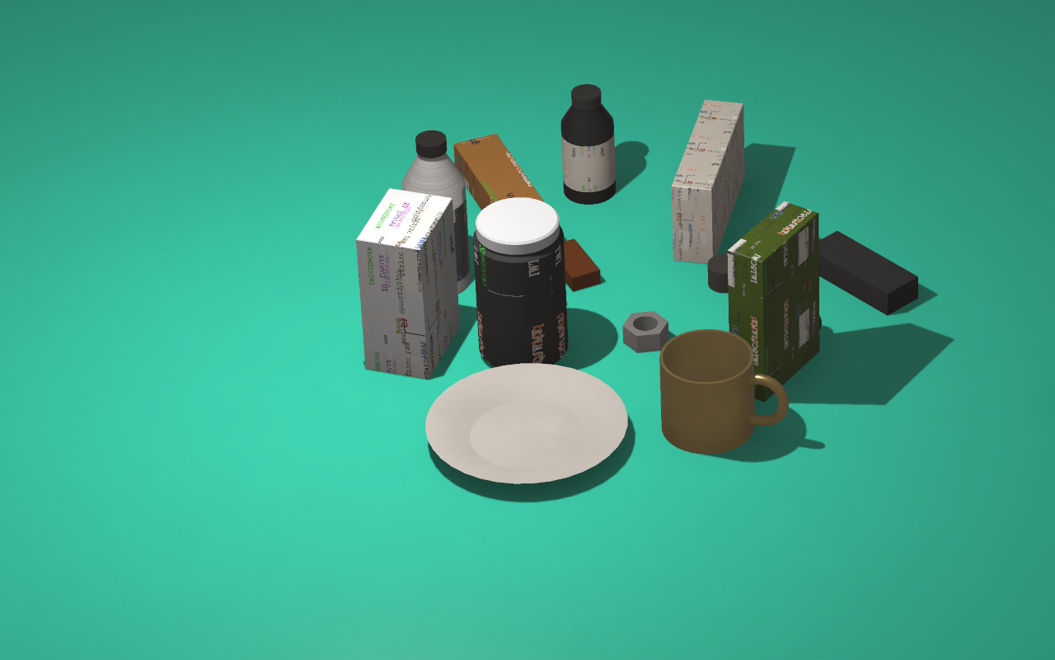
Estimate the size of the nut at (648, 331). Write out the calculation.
True size ≈ 4.3 cm
Opposite edges: (623, 333), (668, 330)
Size in pixels = √((668 − 623)² + (333 − 330)²) = 45 px
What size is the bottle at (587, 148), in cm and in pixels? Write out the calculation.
True size ≈ 12.5 cm
Opposite edges: (585, 84), (590, 203)
Size in pixels = √((590 − 585)² + (203 − 84)²) = 119 px
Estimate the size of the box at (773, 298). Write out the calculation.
True size ≈ 16.0 cm
Opposite edges: (773, 210), (773, 378)
Size in pixels = 378 − 210 = 168 px
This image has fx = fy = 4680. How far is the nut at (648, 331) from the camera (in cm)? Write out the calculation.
Distance = focal length × true size ÷ size in pixels = 4680 × 4.3 ÷ 45 = 447.2 cm
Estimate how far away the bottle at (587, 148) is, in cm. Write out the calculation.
Distance = focal length × true size ÷ size in pixels = 4680 × 12.5 ÷ 119 = 491.6 cm
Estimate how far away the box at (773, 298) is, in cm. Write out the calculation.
Distance = focal length × true size ÷ size in pixels = 4680 × 16.0 ÷ 168 = 445.7 cm
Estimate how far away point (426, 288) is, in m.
4.44
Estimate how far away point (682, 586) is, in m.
4.22
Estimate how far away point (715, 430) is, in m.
4.36
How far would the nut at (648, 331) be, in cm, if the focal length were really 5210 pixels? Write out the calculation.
Distance = focal length × true size ÷ size in pixels = 5210 × 4.3 ÷ 45 = 497.8 cm
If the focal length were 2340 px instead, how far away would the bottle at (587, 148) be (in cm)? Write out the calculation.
Distance = focal length × true size ÷ size in pixels = 2340 × 12.5 ÷ 119 = 245.8 cm
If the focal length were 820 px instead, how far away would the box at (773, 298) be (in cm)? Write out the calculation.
Distance = focal length × true size ÷ size in pixels = 820 × 16.0 ÷ 168 = 78.1 cm
